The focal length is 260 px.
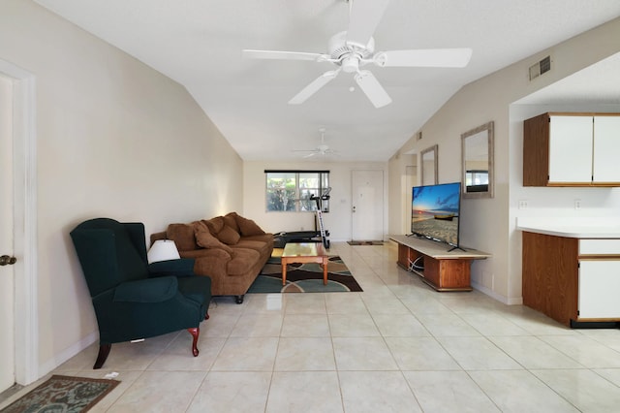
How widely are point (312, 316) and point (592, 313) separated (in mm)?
2570

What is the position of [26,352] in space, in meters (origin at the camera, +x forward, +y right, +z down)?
(1.72, -1.87, 0.96)

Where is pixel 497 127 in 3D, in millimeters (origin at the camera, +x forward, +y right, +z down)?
(3092, 2217, -934)

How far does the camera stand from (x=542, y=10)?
1950 mm

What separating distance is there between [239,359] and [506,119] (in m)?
3.63

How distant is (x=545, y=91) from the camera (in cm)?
259

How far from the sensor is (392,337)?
2.27 m

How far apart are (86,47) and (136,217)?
1561 millimetres

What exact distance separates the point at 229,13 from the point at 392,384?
2900mm

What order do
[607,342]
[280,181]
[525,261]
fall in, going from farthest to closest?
[280,181]
[525,261]
[607,342]

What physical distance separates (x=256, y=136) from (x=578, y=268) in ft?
17.4

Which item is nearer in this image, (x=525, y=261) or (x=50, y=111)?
(x=50, y=111)

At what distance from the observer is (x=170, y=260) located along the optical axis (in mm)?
2512

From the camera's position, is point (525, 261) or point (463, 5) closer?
point (463, 5)

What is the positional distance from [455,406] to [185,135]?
4.21m

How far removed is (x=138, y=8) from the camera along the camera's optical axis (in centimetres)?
195

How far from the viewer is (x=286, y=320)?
262 cm

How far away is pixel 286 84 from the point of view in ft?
11.4

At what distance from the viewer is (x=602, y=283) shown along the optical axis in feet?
7.77

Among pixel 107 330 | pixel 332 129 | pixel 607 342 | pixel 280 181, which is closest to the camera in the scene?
pixel 107 330

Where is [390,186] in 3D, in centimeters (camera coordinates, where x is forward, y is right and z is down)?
(740, 229, -56)

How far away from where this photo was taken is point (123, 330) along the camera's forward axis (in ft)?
6.11

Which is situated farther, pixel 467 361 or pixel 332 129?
pixel 332 129
